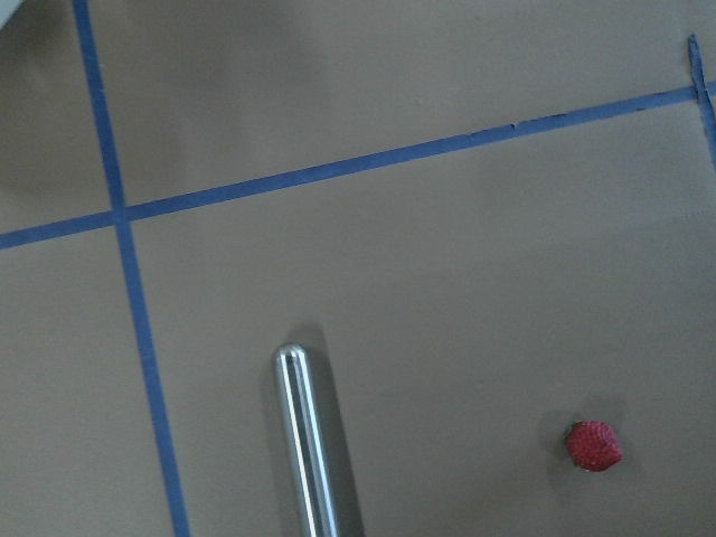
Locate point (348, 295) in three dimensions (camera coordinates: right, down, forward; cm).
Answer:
(-0.7, 1.6, 34.1)

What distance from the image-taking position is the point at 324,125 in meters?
0.346

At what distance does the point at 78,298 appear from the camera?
1.095ft

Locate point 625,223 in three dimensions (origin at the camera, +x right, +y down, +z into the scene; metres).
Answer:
(0.180, -0.033, 0.350)

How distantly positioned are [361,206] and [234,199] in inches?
3.30

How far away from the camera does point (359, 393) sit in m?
0.337

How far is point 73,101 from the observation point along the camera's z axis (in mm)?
340

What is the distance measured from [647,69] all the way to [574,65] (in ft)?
0.168

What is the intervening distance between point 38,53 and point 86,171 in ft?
0.281

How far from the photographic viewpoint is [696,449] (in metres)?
0.344

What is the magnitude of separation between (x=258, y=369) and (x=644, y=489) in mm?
265

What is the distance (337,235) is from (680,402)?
0.254 m

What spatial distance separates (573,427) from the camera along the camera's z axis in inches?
13.11

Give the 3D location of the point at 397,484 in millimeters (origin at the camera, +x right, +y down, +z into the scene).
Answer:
(25, 137, 335)

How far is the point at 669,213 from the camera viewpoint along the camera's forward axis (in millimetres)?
352

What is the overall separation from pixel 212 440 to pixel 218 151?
18.7cm

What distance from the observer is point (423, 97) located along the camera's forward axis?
0.349 metres

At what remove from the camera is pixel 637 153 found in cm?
35.3
